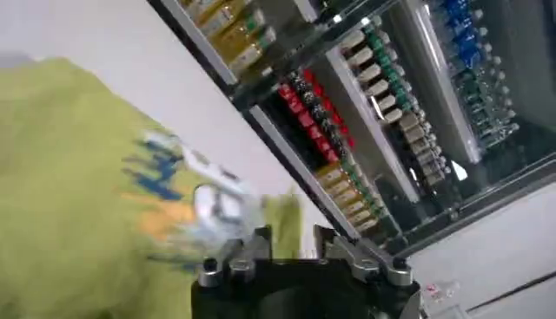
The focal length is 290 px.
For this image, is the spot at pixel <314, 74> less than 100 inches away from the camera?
yes
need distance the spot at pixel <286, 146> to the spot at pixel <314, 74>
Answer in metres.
Close to 0.435 metres.
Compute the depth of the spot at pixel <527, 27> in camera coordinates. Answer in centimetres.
121.4 centimetres from the camera.
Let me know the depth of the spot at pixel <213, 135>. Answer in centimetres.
Depth: 40.5 centimetres.
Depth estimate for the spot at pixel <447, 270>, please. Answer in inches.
Looks like 98.7 inches.
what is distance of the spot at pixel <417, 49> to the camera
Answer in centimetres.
119.9 centimetres, roughly.
